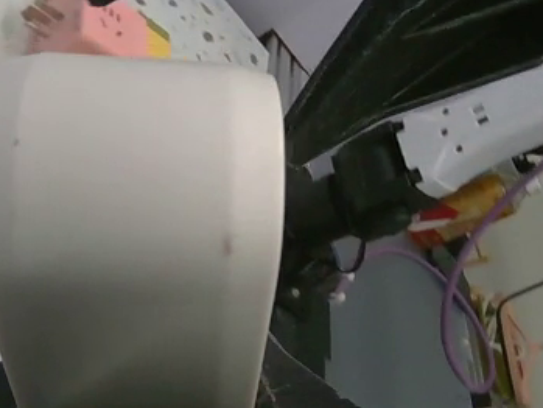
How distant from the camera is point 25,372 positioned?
65 mm

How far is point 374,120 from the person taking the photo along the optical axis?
161 millimetres

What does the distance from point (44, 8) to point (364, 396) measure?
1.550ft

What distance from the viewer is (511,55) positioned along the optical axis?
170mm

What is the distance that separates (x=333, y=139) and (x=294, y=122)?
0.48 inches

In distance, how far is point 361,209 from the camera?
1.751 feet

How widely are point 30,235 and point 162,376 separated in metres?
0.023

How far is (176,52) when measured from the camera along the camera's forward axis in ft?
1.886

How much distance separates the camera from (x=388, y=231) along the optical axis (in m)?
0.546

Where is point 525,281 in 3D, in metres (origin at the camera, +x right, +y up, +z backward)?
(0.724, -0.223, -1.845)

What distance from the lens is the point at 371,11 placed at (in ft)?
0.448

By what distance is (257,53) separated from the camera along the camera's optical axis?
2.426 ft

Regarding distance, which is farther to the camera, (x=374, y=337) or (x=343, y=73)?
(x=374, y=337)

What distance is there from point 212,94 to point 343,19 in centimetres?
76.7

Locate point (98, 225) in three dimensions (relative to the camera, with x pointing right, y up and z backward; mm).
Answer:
(-16, -2, -54)

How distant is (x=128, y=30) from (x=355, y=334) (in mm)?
411

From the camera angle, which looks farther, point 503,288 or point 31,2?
point 503,288

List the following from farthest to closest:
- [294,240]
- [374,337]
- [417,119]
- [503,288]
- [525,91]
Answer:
[503,288] → [374,337] → [294,240] → [417,119] → [525,91]

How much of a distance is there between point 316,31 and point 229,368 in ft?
2.526

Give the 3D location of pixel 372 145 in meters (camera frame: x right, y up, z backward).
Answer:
(0.084, 0.049, -0.531)

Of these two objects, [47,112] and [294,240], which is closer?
[47,112]

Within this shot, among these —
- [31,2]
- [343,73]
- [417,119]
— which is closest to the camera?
[343,73]

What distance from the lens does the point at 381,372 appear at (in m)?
0.690
